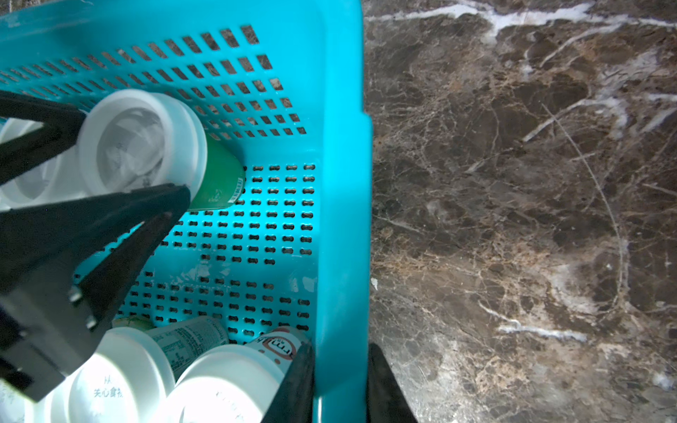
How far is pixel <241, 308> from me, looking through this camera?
7.7 inches.
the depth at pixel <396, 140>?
7.0 inches.
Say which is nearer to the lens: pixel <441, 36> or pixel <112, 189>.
Pixel <112, 189>.
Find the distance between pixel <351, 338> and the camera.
2.8 inches.
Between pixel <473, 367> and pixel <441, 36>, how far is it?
8.6 inches.
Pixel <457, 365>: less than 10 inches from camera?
Yes.
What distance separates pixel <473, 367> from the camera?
6.2 inches.
